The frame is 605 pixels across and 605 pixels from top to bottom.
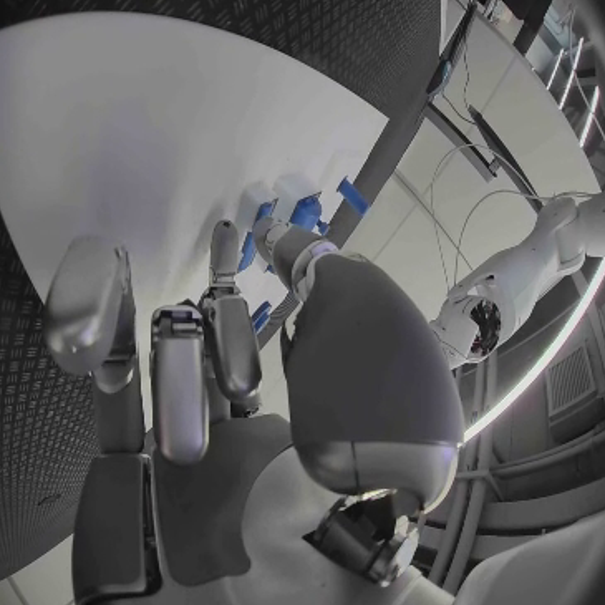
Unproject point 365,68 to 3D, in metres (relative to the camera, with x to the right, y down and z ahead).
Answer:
(0.059, -0.152, 0.141)

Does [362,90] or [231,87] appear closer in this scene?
[231,87]

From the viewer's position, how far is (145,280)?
9.1cm

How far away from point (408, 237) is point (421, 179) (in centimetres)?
37.2

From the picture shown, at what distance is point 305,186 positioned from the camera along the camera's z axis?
0.17 m

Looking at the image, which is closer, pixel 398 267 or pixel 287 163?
pixel 287 163

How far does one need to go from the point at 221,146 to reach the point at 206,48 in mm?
37

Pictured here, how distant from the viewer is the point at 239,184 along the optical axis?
112 millimetres

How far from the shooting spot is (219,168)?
9.1cm

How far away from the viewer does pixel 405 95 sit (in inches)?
11.82

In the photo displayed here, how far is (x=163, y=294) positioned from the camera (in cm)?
11.1

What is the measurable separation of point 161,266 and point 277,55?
99 mm

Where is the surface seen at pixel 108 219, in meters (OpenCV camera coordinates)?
(-0.067, -0.023, 0.056)

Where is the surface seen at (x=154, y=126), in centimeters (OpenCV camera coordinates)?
(-4.7, -4.6, 5.2)

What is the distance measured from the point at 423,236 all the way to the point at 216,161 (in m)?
1.81

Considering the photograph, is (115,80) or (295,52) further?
(295,52)

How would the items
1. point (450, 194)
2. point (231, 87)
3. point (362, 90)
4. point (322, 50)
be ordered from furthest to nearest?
point (450, 194)
point (362, 90)
point (322, 50)
point (231, 87)

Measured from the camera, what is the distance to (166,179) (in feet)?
0.23

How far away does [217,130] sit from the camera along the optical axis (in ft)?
0.25

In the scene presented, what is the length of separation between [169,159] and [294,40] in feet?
0.24

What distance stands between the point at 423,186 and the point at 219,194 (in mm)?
1740

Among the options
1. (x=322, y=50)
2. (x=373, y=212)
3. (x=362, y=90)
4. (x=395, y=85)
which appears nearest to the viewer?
(x=322, y=50)

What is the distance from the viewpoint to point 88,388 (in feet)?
0.33
